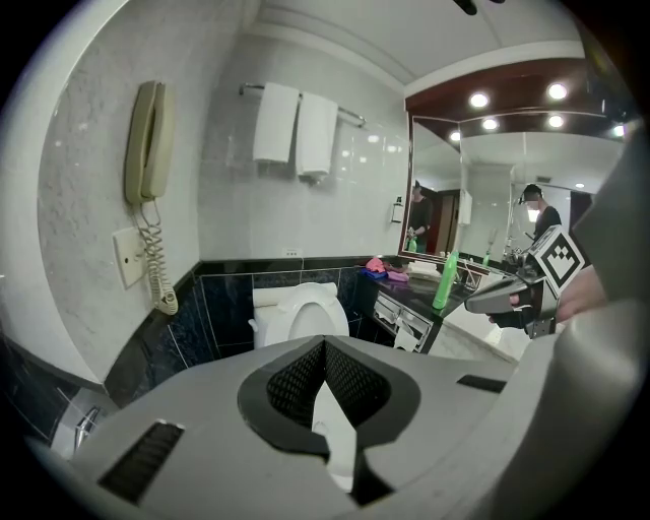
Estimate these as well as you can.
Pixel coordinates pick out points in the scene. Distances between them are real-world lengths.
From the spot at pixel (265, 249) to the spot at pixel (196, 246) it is 288 mm.
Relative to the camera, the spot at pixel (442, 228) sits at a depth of 947 mm.
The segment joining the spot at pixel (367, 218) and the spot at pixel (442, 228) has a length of 629 mm.
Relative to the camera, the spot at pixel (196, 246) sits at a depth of 507 mm.
